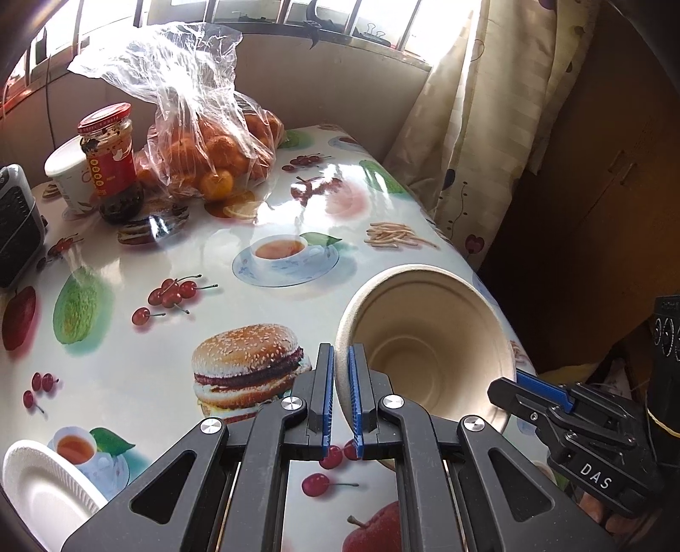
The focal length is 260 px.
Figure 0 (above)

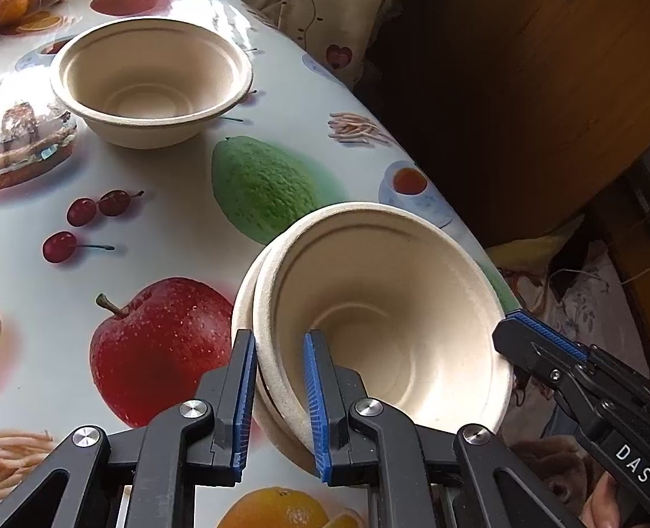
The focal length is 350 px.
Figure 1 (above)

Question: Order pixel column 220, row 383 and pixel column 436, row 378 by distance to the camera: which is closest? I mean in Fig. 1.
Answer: Pixel column 220, row 383

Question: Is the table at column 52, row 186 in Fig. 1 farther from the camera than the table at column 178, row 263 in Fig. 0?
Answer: No

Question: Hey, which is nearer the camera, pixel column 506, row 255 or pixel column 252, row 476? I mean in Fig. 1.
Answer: Pixel column 252, row 476

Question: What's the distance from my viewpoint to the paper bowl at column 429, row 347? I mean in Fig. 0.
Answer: Approx. 0.18 m

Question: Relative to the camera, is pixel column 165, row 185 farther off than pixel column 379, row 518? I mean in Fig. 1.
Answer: Yes

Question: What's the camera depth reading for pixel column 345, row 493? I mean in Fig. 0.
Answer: Approx. 0.15 m

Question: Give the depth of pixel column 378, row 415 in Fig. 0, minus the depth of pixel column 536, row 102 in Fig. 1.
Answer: -0.60 m

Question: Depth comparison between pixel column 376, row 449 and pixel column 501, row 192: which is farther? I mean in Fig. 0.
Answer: Pixel column 501, row 192

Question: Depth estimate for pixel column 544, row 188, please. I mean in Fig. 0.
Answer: Approx. 0.62 m

